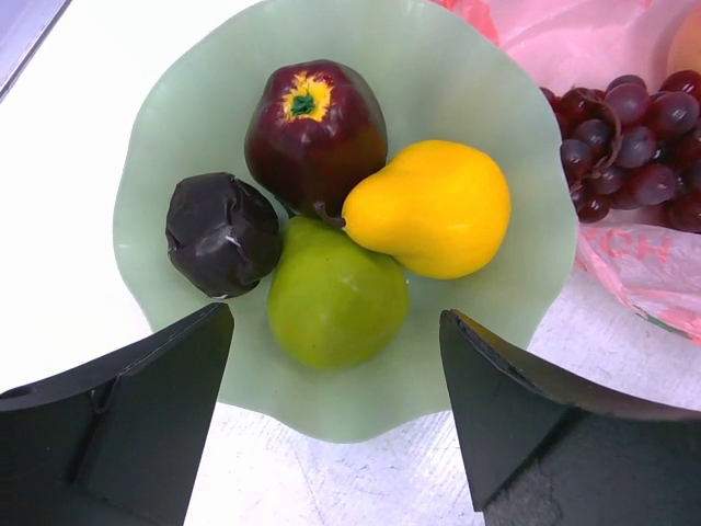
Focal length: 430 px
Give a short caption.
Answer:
Gripper over a bowl of fruit
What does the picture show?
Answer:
A robot gripper is over a pale green wavy-edged bowl holding yellow, green, dark red and black fruit-like items, with grapes on a pink and white plastic bag beside it.
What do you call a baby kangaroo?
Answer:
A joey
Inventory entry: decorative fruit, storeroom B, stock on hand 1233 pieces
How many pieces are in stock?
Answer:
1233 pieces
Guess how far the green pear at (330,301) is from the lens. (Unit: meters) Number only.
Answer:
0.200
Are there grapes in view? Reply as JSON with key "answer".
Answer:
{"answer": "yes"}
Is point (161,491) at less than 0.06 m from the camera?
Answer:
no
